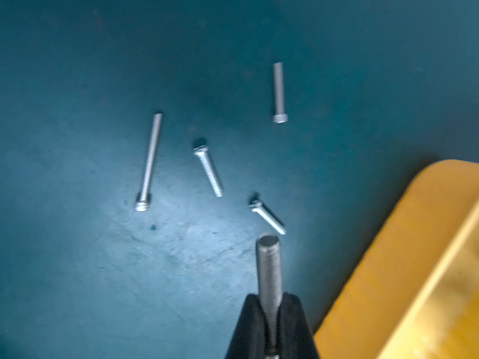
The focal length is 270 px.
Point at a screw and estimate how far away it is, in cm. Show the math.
Location: (201, 151)
Endpoints: (198, 146), (222, 194)
Size in pixels = sqrt((222 - 198)**2 + (194 - 146)**2) = 54 px
Physical size ~ 3.3 cm
Depth = focal length * physical size / size in pixels = 270 * 3.3 / 54 = 16.5 cm
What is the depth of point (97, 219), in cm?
16.0
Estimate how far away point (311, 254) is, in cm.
20.8
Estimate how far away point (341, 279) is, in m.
0.221
